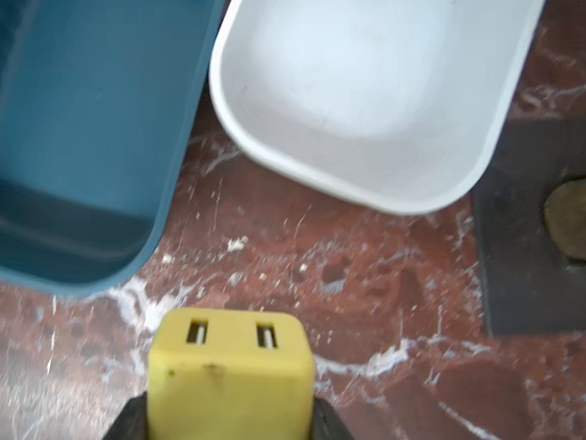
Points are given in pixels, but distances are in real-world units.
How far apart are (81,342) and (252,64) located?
0.226 metres

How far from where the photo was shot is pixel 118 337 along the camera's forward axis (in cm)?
22.5

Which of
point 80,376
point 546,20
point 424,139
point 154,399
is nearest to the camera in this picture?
point 154,399

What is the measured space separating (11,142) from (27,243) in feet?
0.230

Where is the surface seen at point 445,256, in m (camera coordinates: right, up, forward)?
(0.107, -0.025, 0.279)

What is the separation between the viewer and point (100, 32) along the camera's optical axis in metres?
0.228

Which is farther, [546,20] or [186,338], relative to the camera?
[546,20]

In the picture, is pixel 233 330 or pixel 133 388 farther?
pixel 133 388

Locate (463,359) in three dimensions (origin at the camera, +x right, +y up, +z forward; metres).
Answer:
(0.118, -0.093, 0.277)

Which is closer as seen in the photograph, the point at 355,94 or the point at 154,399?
the point at 154,399

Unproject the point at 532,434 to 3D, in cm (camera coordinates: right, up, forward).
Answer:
(16.4, -14.2, 28.5)

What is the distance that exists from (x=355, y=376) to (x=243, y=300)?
9.4 cm

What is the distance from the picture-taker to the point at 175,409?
7.6cm

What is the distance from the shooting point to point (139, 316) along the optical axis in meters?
0.229

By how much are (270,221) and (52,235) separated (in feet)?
0.514

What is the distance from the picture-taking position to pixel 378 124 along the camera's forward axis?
0.271m

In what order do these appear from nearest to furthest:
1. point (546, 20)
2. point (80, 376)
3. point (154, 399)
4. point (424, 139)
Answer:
1. point (154, 399)
2. point (80, 376)
3. point (424, 139)
4. point (546, 20)

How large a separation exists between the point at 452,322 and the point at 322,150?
0.490 ft

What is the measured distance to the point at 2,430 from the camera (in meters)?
0.205

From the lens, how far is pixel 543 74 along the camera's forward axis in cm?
30.2

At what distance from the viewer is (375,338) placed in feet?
0.868

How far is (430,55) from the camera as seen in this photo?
0.924 ft
